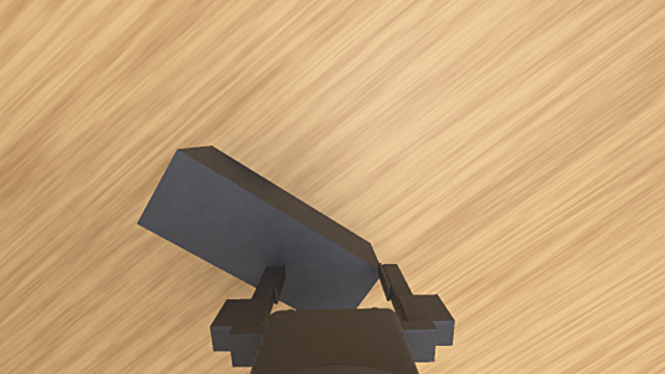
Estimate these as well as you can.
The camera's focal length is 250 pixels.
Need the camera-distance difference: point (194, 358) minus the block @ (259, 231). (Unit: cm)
7 cm

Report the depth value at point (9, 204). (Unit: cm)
20 cm

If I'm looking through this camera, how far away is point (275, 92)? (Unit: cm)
19 cm

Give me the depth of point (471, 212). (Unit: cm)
22 cm

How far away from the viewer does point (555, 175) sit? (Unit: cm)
21 cm

